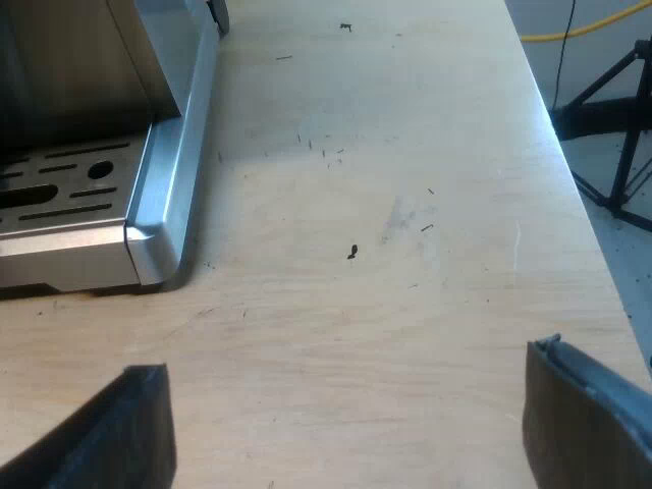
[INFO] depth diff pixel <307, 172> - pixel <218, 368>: 0.109 m.
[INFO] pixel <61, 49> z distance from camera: 0.440 m.
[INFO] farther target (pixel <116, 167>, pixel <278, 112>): Pixel <278, 112>.
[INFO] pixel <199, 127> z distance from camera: 0.510 m.
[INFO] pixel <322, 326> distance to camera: 0.403 m.
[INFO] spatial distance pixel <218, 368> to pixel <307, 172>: 0.183 m.
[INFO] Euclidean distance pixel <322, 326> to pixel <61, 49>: 0.268 m.
